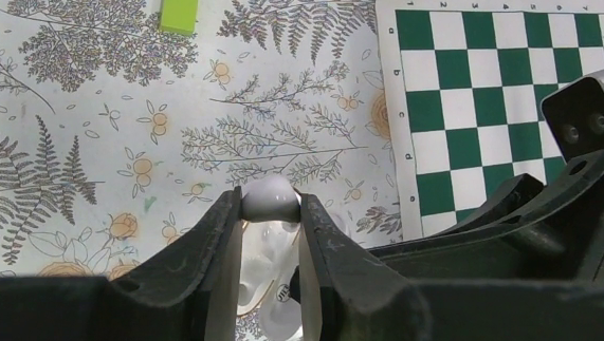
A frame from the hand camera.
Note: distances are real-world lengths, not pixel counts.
The spot at <29, 167> and the spot at <381, 2> are 0.312 metres apart.
The spot at <93, 163> has a depth from the camera of 0.310 metres.
The spot at <29, 167> is at a depth of 0.295 metres.
Depth comparison of the spot at <273, 143> and the spot at <566, 155>: the farther is the spot at <273, 143>.
